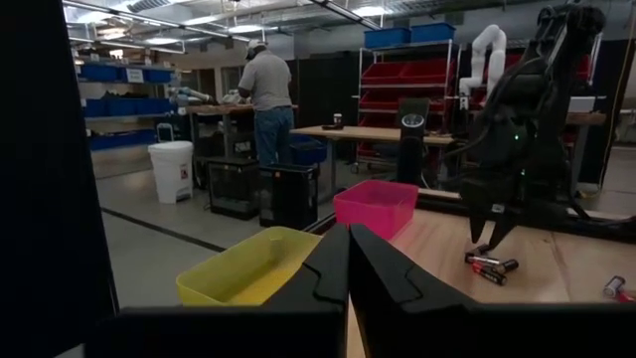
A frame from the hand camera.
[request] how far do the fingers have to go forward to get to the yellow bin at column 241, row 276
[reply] 10 inches
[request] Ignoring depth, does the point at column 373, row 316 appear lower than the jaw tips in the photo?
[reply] Yes
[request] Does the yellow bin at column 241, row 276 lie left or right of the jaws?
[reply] Left
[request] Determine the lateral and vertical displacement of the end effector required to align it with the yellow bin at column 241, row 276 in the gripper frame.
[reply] 5 inches left, then 8 inches down
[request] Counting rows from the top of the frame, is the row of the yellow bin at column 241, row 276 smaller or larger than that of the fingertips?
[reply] Larger
